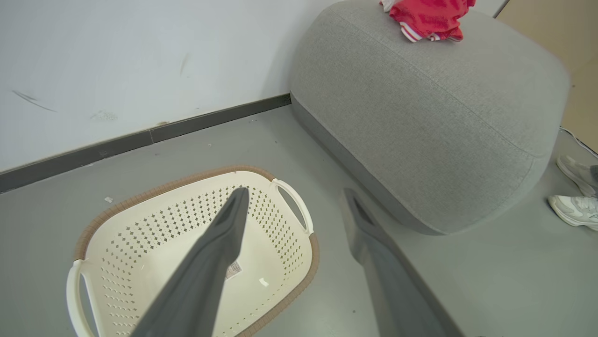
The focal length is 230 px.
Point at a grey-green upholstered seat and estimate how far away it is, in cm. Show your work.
Location: (420, 116)
Endpoints: (309, 27), (538, 179)
Apparent size = √((538 - 309)² + (179 - 27)²) = 275 px
Actual size ≈ 51.6 cm
Distance from the camera = focal length × actual size / apparent size = 230 × 51.6 / 275 = 43.2 cm
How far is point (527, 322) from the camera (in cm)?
51.3
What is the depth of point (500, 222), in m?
0.70
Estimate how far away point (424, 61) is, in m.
0.39
